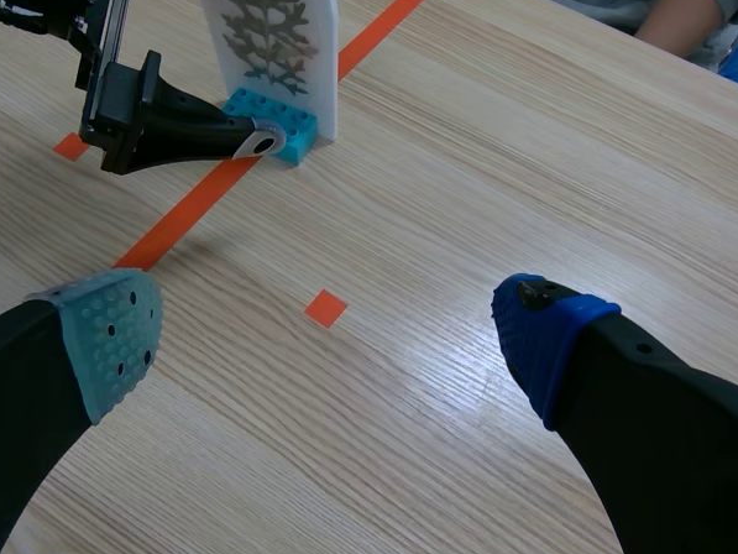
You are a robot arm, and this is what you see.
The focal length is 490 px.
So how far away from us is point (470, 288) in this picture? Somewhere near 0.324 m.
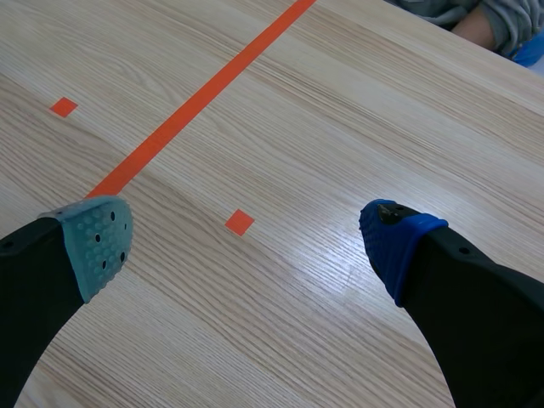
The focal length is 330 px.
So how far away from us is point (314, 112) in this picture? Somewhere near 0.373 m.
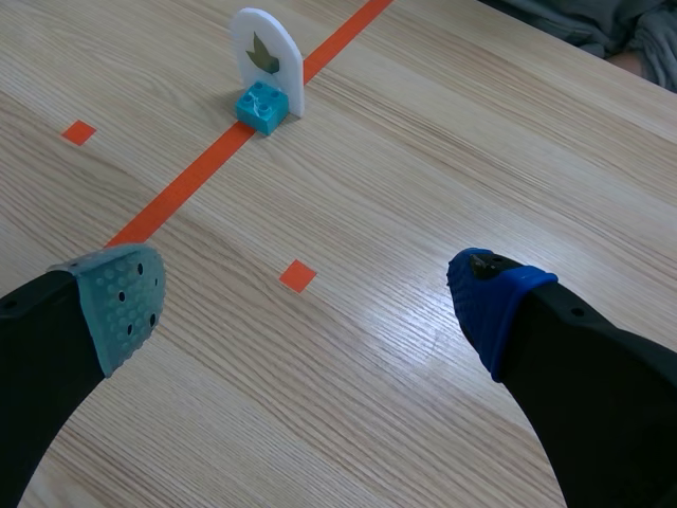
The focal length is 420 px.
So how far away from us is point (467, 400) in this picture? Somewhere near 0.283 m.
